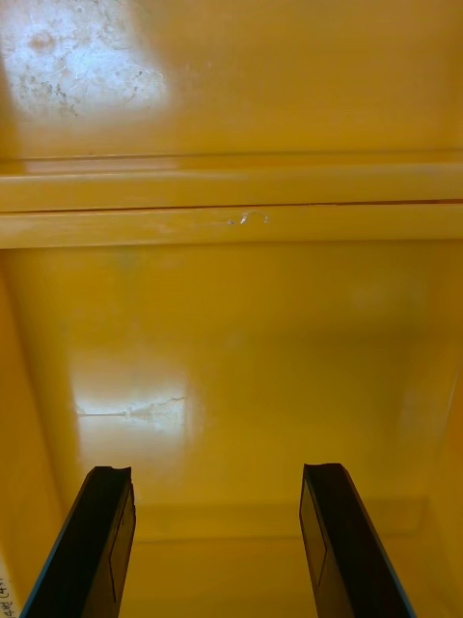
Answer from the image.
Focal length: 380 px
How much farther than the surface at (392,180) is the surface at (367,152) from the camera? ~6 cm
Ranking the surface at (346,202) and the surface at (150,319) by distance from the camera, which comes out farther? The surface at (150,319)
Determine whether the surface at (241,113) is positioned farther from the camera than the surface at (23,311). No
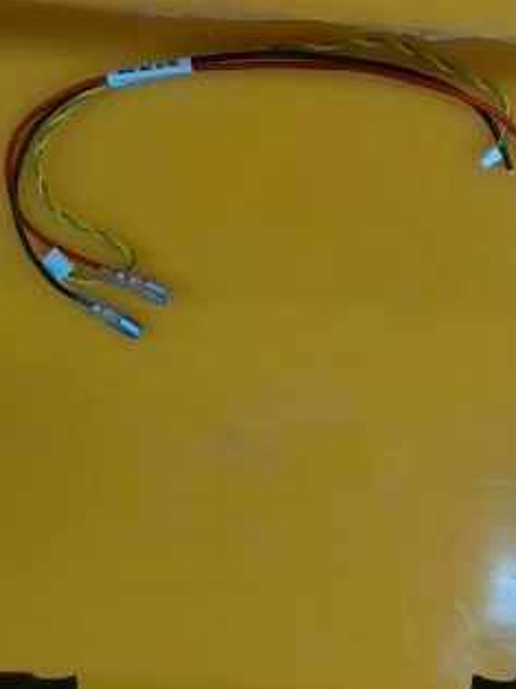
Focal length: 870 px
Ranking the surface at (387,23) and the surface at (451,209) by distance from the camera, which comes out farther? The surface at (451,209)
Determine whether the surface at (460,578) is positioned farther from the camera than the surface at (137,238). Yes
